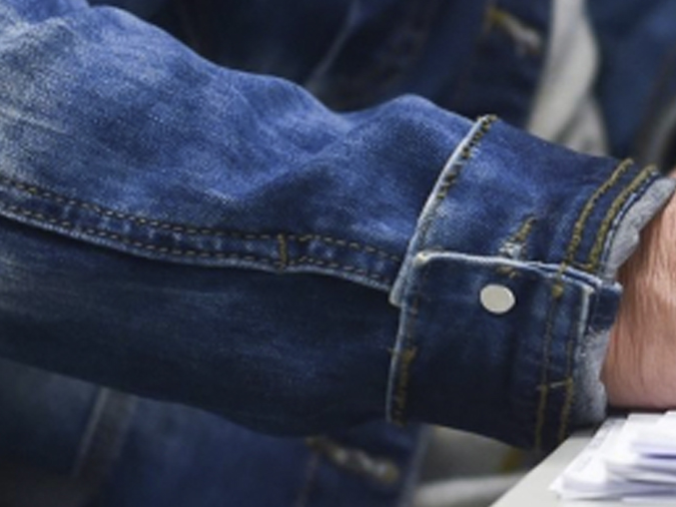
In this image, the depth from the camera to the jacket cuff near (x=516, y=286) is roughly 0.661 metres.
